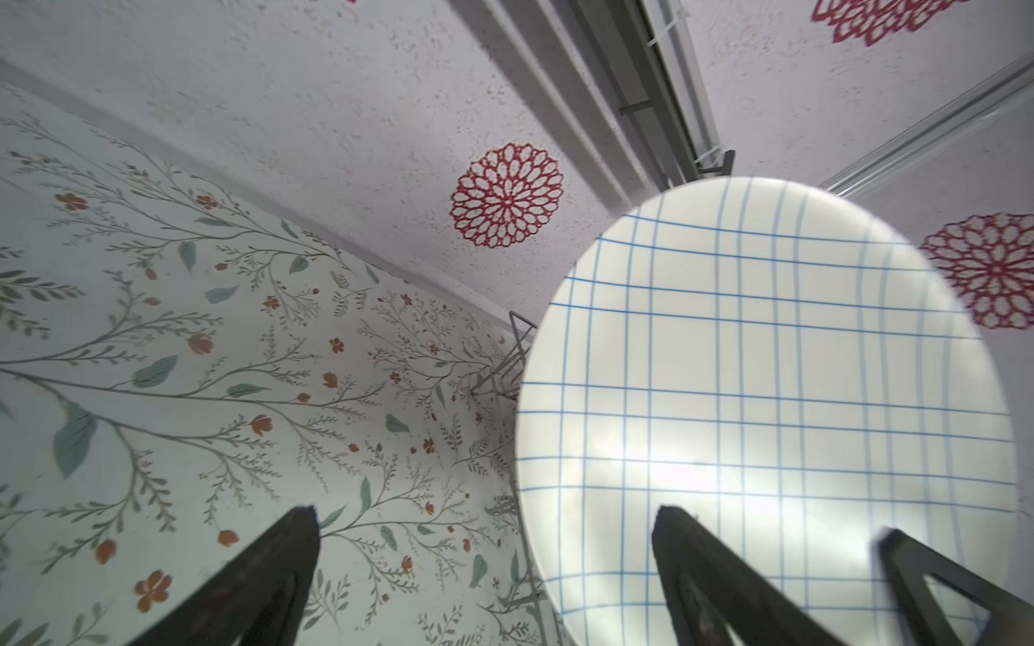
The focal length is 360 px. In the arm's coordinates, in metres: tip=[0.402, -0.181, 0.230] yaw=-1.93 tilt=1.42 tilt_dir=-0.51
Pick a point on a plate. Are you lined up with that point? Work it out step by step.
Plate: pixel (762, 380)
Spot straight below the gripper: below the image
Error right in the image ≈ 0.117 m
Error up in the image ≈ 0.078 m
Image right, in the arm's axes = (cos(yaw), sin(yaw)) = (cos(-1.93), sin(-1.93)) = (-0.352, -0.936)
Image up, in the arm's axes = (-sin(yaw), cos(yaw)) = (0.936, -0.352)
Move = error right × image right + error up × image up = 0.117 × (-0.352, -0.936) + 0.078 × (0.936, -0.352) = (0.032, -0.137) m
Goal = tip + move = (0.402, -0.181) + (0.032, -0.137) = (0.434, -0.318) m
Length of the move = √(0.032² + (-0.137)²) = 0.141 m
Lined up (within 0.02 m)? 0.141 ≥ 0.02, so no
